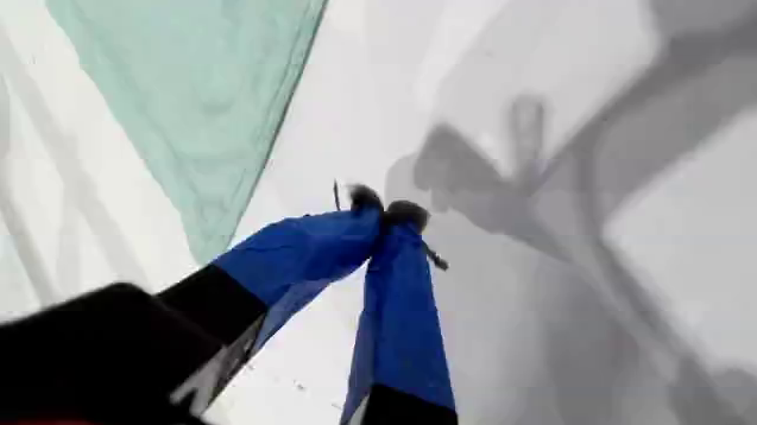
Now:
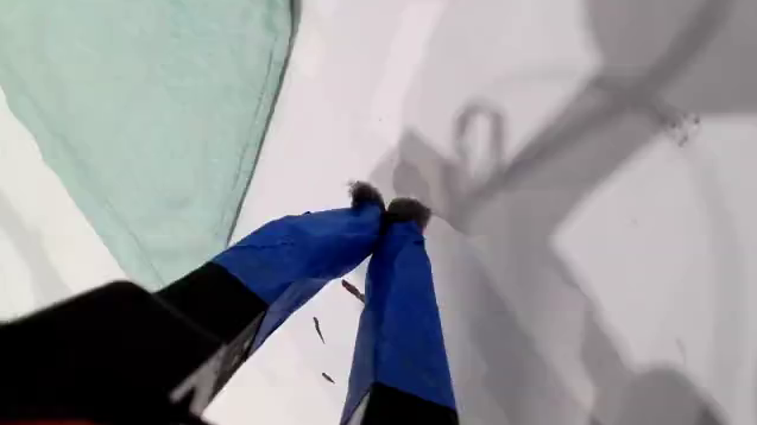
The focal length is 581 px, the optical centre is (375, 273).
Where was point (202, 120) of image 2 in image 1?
[251, 16]
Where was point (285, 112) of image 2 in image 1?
[352, 11]
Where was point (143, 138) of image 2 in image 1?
[182, 34]
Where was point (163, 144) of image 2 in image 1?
[204, 42]
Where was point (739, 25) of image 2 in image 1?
out of view
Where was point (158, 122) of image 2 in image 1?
[200, 16]
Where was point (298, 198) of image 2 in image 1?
[360, 121]
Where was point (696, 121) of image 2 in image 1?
out of view
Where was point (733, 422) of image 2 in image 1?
out of view
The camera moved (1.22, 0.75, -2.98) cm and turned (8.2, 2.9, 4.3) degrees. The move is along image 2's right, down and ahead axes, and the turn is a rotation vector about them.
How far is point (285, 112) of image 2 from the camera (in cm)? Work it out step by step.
In image 1: (352, 11)
Lens distortion: small
With the camera's turn undone = (352, 11) rotated by (-8.2, -2.9, -4.3) degrees = (309, 108)
Parallax in x = 309 − 285 = 24 px
Pixels from centre = 309 − 375 = -66 px
Depth = (focal length × move right − pixels from centre × move ahead) ÷ parallax = (581 × 1.22 − (-66) × (-2.98)) ÷ 24 = (708.82 − 196.68) ÷ 24 = 512.14 ÷ 24 = 21.3 cm
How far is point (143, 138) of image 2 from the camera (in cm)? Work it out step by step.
In image 1: (182, 34)
Lens distortion: small
With the camera's turn undone = (182, 34) rotated by (-8.2, -2.9, -4.3) degrees = (144, 138)
Parallax in x = 144 − 143 = 1 px, too small to triangulate
Depth by eye ≈ 28.7 cm
